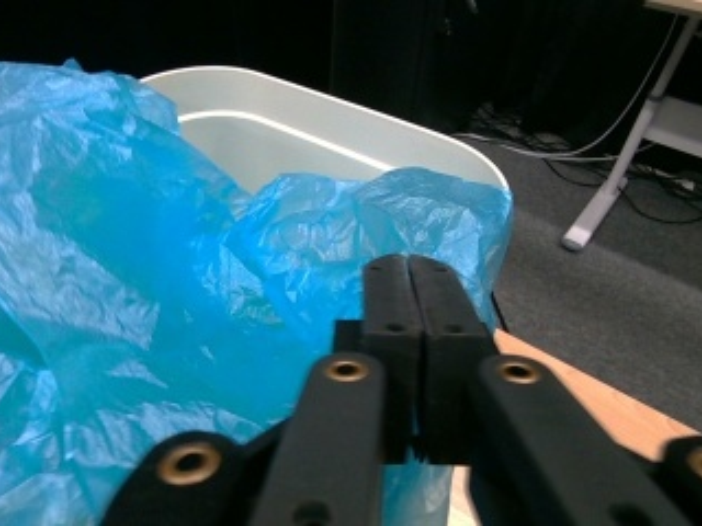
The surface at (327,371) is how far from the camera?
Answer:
0.072 metres
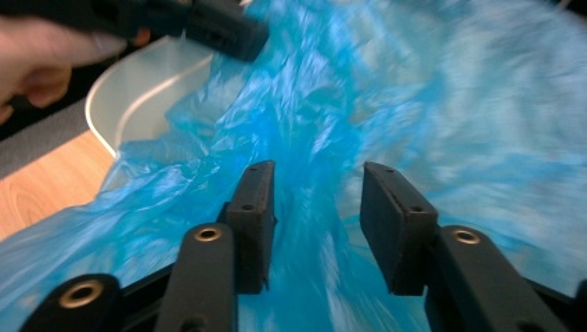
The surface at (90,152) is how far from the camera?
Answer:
0.496 metres
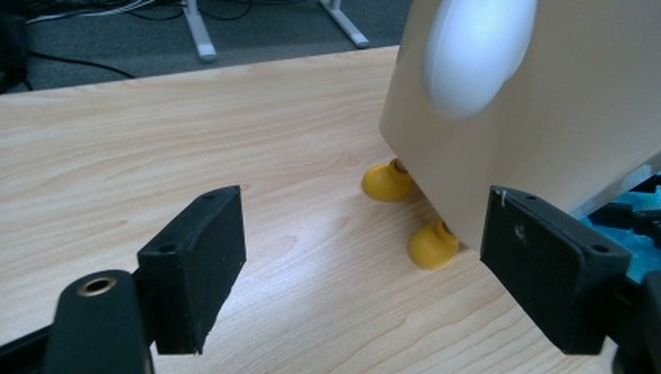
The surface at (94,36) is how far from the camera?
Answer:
1.395 metres
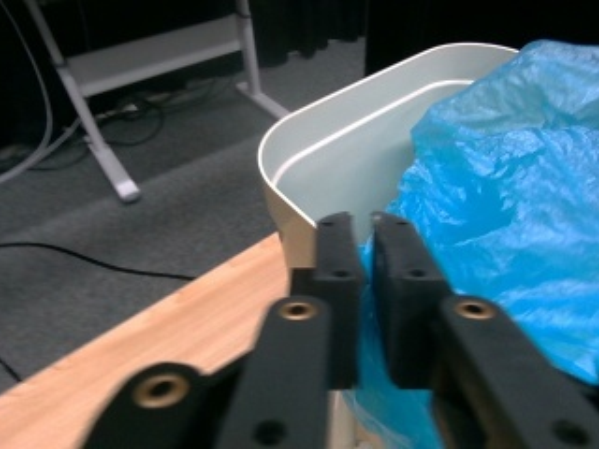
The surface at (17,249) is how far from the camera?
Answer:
1.380 metres
